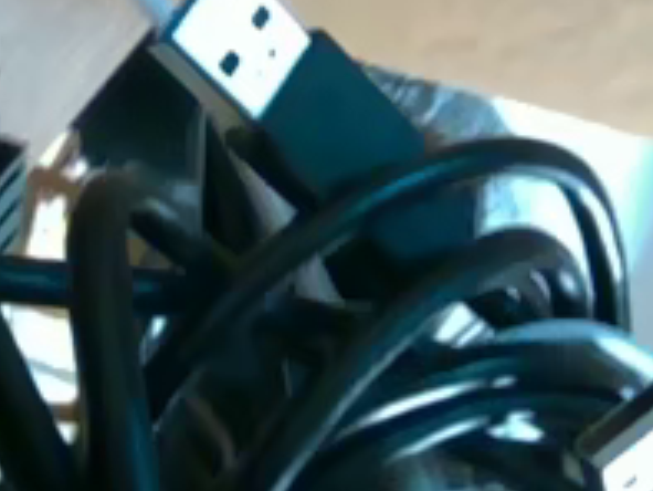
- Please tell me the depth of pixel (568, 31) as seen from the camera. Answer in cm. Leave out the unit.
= 82.7
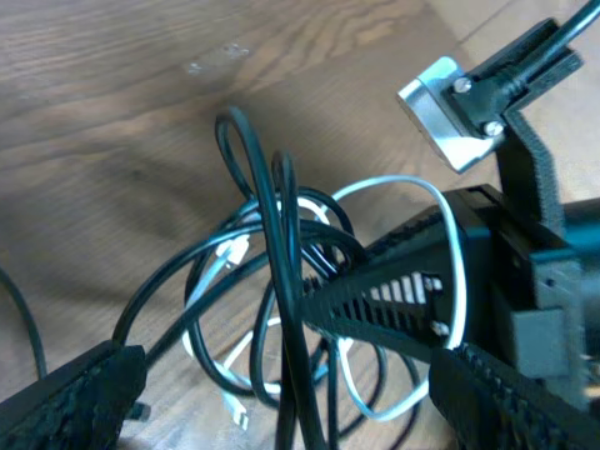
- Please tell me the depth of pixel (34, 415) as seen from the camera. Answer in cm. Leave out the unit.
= 6.2
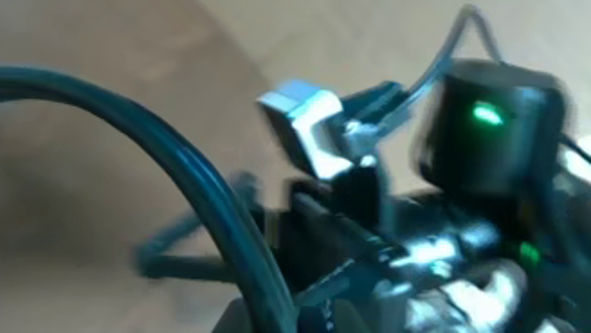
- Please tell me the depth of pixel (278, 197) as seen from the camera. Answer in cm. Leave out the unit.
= 77.2
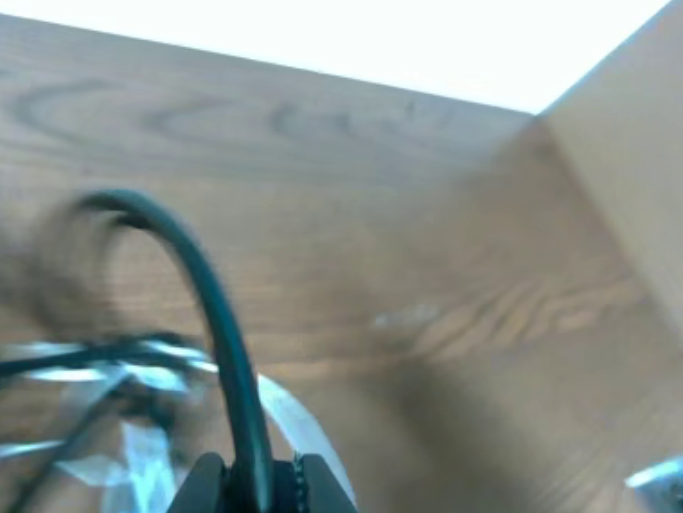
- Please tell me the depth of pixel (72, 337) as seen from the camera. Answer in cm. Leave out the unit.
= 34.0
